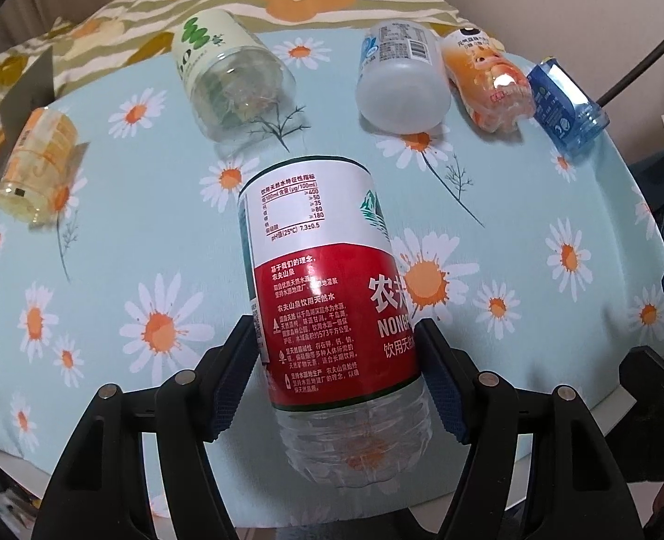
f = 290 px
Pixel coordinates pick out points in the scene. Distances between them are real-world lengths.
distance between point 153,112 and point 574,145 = 15 inches
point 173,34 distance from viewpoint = 17 inches
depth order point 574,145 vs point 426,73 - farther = Point 574,145
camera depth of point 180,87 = 7 inches
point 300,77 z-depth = 8 inches
